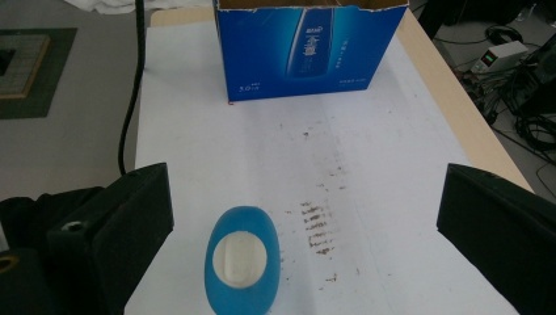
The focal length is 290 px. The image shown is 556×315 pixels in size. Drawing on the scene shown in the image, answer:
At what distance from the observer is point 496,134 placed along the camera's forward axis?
54.22 inches

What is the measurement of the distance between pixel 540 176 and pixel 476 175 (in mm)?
1660

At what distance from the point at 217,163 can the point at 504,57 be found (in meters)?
1.62

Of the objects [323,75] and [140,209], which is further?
[323,75]

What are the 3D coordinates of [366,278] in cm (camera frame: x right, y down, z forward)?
(10.9, 14.9, 34.8)

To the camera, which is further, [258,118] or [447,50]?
[447,50]

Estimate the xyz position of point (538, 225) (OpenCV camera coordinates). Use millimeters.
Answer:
(57, 15, 62)

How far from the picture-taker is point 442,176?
427 millimetres

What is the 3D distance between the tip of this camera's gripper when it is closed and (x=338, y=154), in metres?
0.34

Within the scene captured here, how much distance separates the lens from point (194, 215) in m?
0.38

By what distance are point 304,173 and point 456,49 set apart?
1.74 metres

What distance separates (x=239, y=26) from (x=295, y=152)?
7.50 inches

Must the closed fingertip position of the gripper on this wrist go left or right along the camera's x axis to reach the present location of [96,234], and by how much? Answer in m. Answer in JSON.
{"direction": "left", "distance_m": 0.046}

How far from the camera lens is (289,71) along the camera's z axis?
17.22 inches

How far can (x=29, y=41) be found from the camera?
140.7 centimetres

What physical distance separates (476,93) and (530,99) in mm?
214

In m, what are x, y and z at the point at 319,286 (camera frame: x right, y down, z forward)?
(0.050, 0.155, 0.340)

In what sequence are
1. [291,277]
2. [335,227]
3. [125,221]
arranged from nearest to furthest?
1. [125,221]
2. [291,277]
3. [335,227]

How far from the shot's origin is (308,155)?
17.02 inches

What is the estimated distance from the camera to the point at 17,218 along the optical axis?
453 mm

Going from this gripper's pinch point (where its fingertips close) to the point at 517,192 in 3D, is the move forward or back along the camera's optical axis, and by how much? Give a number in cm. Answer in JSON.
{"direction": "back", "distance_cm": 4.0}

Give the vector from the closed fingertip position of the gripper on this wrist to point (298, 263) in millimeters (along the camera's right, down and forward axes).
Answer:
(17, 125, 240)

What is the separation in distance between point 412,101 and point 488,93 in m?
1.26

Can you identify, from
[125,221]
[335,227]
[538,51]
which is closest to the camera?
[125,221]

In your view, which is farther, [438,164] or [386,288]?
[438,164]

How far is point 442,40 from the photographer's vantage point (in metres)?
1.70

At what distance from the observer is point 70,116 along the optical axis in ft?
4.07
